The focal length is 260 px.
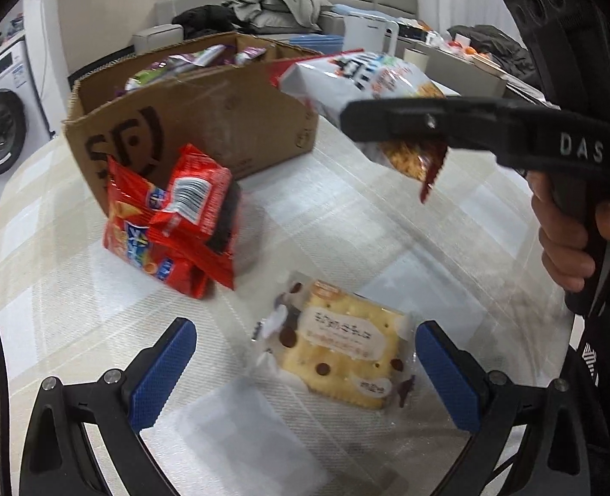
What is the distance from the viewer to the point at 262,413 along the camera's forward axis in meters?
0.15

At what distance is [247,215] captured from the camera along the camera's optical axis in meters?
0.25

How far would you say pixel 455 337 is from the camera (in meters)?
0.19

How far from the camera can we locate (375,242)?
0.24 meters

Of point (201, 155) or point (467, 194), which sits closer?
point (201, 155)

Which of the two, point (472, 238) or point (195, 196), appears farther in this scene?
point (472, 238)

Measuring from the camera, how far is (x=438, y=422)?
0.14 metres

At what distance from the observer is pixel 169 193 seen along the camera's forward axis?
166mm

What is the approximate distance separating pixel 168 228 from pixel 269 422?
142 mm

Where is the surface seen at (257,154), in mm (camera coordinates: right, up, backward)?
(-52, 101, -271)

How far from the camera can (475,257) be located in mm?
242

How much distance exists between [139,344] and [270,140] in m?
0.24

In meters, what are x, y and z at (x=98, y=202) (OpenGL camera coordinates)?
(-0.190, 0.042, -0.185)

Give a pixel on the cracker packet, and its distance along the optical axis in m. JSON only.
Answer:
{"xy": [335, 353], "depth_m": 0.172}

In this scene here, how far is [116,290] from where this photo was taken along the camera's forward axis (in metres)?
0.19

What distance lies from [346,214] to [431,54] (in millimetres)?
1631

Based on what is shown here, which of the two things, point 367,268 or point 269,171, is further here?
point 269,171

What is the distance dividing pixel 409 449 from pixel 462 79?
68.42 inches
